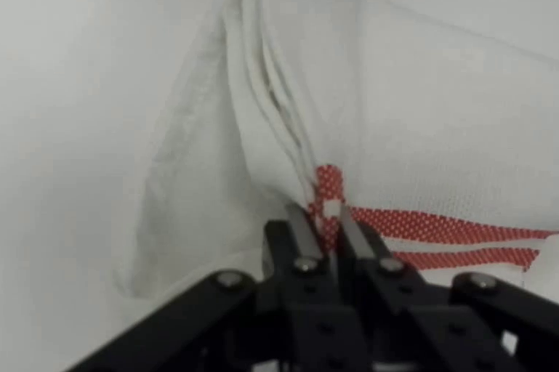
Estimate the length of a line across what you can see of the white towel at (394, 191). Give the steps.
Real size ≈ 14.5 cm
Edge pixels: (166, 112), (541, 243)
Apparent size = √((541 − 166)² + (243 − 112)²) = 397 px
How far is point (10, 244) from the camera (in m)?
0.207
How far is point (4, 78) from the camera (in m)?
0.198
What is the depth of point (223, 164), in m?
0.193
